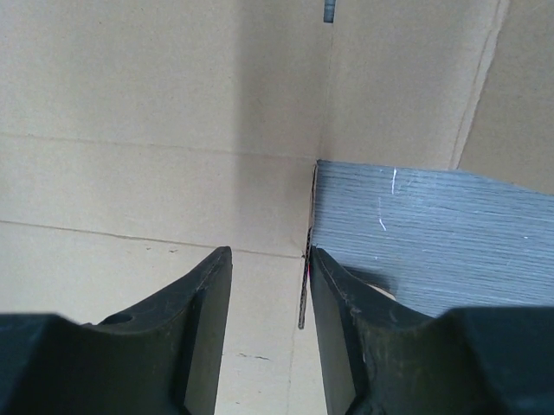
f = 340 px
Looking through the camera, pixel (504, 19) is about 13 cm away.
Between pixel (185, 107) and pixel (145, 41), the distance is 3 cm.
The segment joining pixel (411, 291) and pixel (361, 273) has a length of 3 cm.
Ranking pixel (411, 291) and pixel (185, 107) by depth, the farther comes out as pixel (411, 291).
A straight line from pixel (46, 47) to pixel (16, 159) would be 7 cm long.
